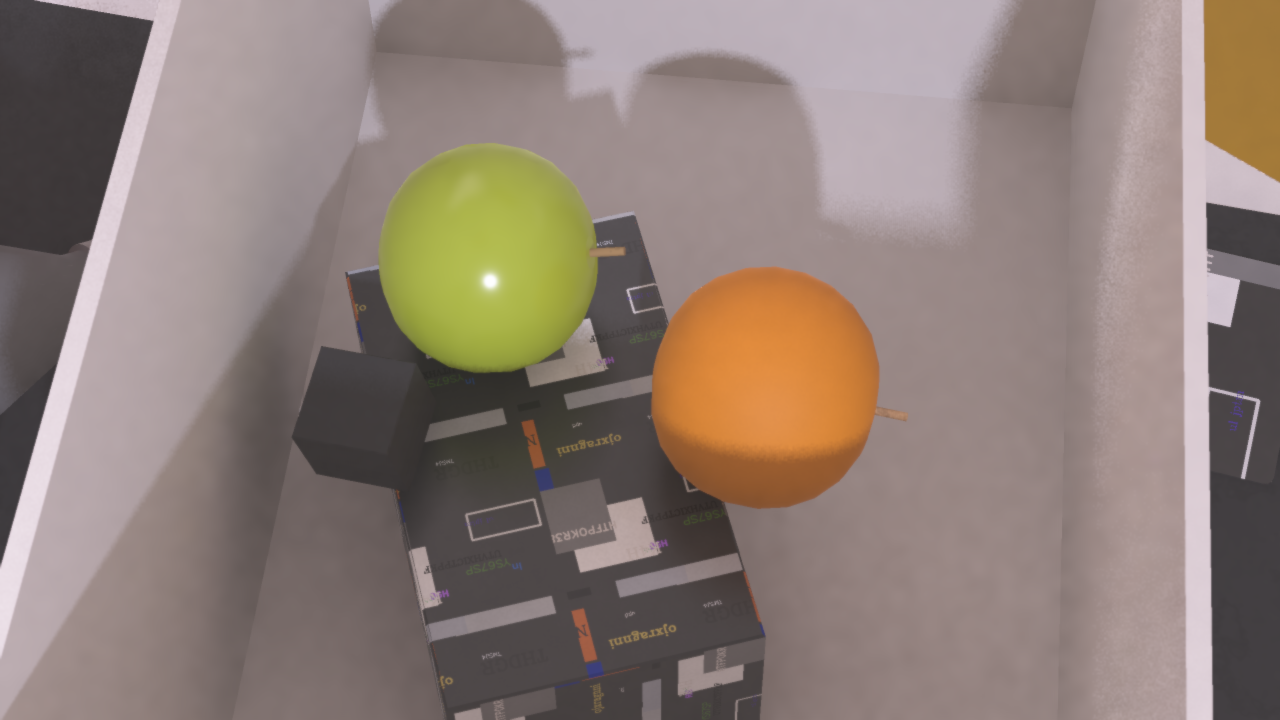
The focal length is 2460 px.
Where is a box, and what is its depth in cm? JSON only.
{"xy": [570, 527], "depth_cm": 70.7}
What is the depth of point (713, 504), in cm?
71.0
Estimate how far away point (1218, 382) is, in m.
0.811
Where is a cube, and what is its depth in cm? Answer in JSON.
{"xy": [364, 418], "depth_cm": 69.3}
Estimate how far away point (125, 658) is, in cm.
62.0
